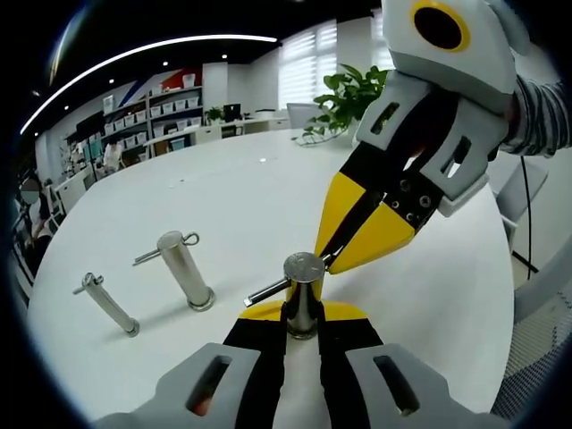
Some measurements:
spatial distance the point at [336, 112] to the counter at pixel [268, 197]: 554mm
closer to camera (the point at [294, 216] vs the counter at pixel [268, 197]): The point at [294, 216]
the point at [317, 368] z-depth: 92mm
